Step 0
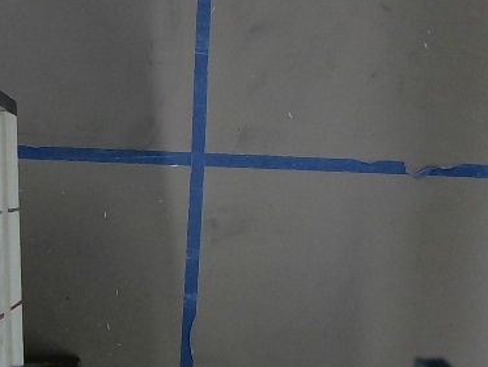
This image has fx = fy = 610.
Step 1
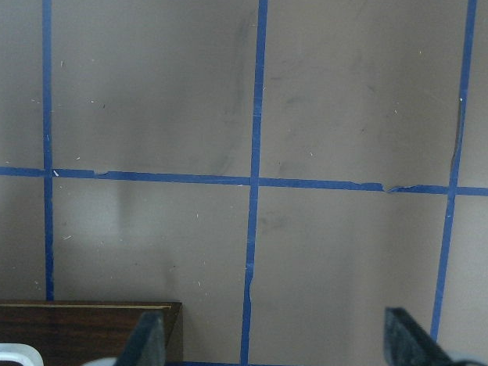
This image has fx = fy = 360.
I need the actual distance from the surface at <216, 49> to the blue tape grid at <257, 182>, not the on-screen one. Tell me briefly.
approx 6.2 in
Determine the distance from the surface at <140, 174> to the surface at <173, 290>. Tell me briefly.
Roughly 5.8 in in a straight line.
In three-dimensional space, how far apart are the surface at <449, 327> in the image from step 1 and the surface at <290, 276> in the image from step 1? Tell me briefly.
~8.4 in
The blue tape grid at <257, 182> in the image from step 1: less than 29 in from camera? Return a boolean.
true
